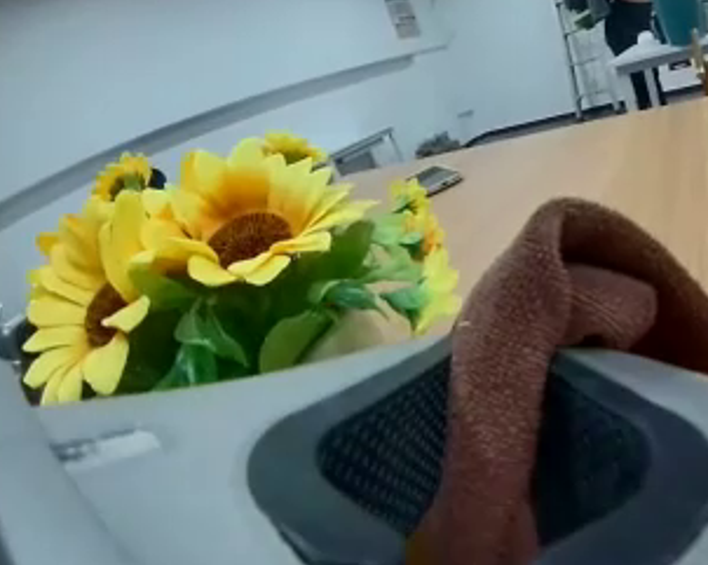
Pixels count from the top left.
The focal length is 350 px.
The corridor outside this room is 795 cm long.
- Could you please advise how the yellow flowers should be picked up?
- Please hold them gently by the stems so that the petals aren't crushed.
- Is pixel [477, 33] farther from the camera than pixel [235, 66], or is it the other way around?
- Pixel [477, 33].
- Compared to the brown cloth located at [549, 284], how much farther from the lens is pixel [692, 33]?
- 1.7 ft.
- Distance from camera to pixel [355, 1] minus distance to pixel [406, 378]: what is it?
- 10.1 ft.
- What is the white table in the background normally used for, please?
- Placing things on
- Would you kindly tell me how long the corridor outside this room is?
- The corridor outside this room is 795 cm long.
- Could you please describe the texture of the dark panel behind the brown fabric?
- A fine mesh-like texture
